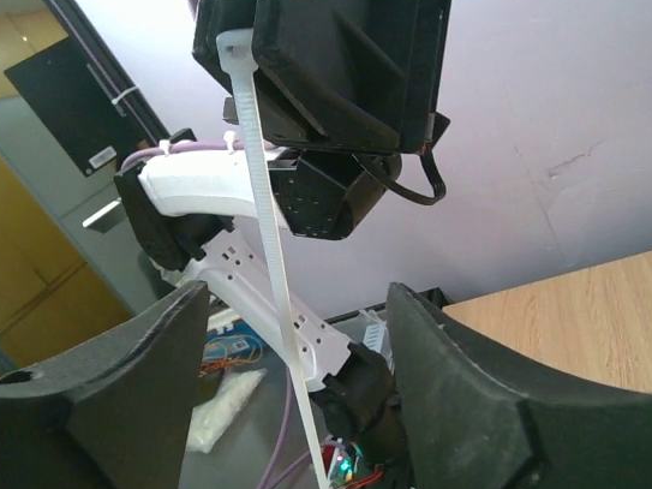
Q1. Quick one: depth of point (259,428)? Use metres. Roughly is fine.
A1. 0.77 m

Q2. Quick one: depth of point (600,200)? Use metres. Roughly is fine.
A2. 0.69 m

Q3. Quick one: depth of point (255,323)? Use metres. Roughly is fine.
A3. 0.51 m

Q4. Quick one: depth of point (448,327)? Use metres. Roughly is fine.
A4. 0.10 m

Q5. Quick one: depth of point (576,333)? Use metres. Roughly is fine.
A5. 0.59 m

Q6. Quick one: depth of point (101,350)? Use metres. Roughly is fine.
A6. 0.09 m

